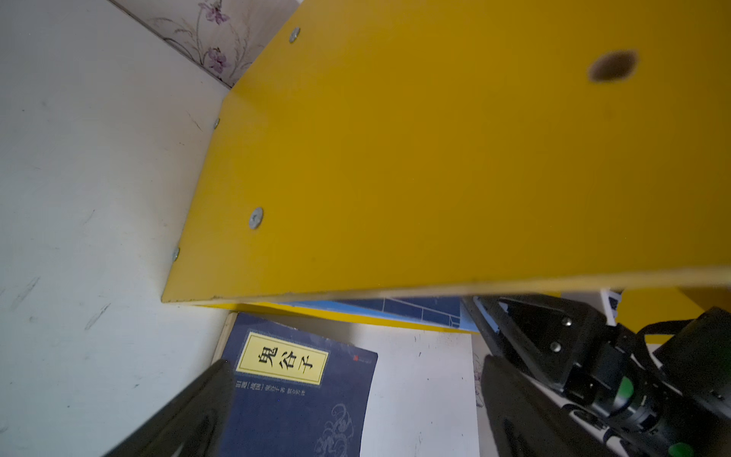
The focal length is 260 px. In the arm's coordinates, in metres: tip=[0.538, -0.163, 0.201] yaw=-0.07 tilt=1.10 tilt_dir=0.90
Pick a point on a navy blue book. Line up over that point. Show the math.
Navy blue book: at (303, 376)
Spot straight below the gripper: (188, 349)
Error right in the image: about 0.101 m
Error up in the image: about -0.028 m
Image right, in the arm's axes = (cos(yaw), sin(yaw)) = (cos(-0.07), sin(-0.07)) = (0.998, -0.070)
Image up, in the arm's axes = (-sin(yaw), cos(yaw)) = (0.070, 0.998)
Move = error right * image right + error up * image up = 0.101 * (0.998, -0.070) + (-0.028) * (0.070, 0.998) = (0.099, -0.035) m
Target = tip + move = (0.538, -0.163) + (0.099, -0.035) = (0.637, -0.198) m
Length of the move = sqrt(0.099^2 + (-0.035)^2) = 0.105 m
Already lined up (within 0.02 m)? 0.105 >= 0.02, so no
